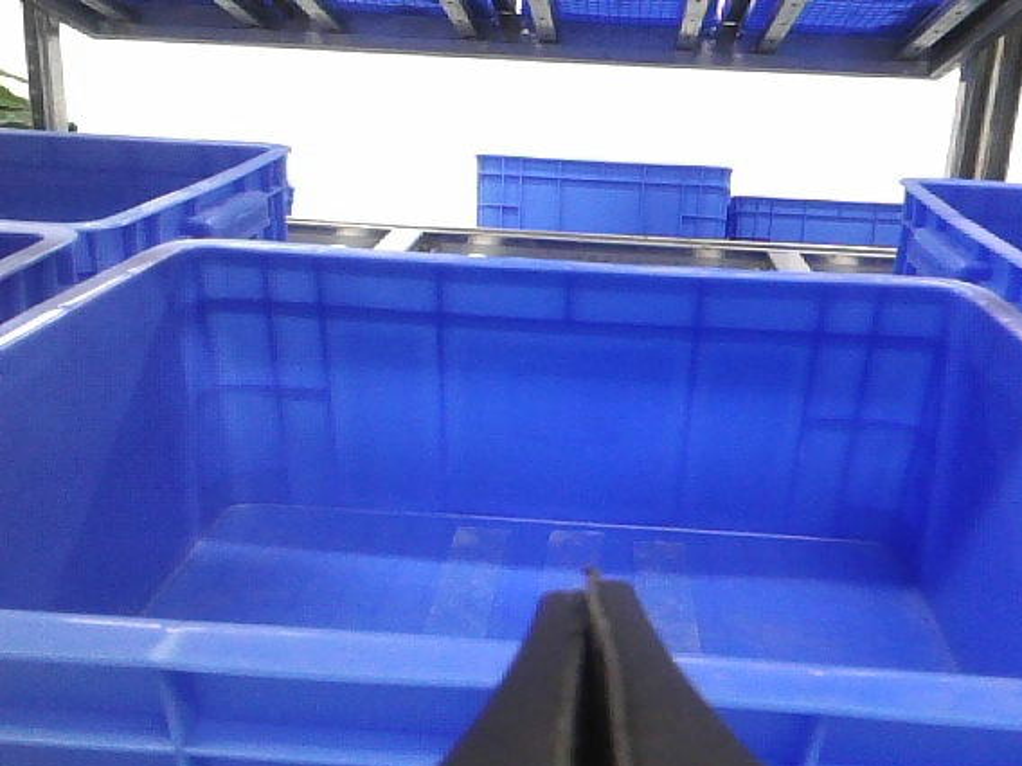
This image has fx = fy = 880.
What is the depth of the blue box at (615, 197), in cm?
147.3
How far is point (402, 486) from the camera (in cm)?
52.0
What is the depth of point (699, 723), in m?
0.081
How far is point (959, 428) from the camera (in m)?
0.446
